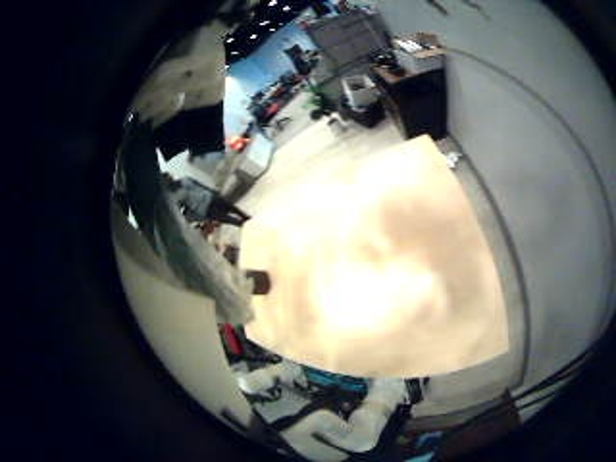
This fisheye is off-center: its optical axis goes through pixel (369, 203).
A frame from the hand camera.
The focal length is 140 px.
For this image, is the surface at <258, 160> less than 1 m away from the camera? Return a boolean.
false

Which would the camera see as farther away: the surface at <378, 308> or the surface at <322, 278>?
The surface at <322, 278> is the more distant one.

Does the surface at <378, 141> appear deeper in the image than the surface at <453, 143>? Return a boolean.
true

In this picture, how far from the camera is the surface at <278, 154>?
Roughly 2.497 m from the viewpoint.

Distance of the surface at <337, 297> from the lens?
Looks like 0.396 m.

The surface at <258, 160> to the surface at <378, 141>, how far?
~2.278 m

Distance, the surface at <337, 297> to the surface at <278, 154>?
Somewhere around 3.003 m.

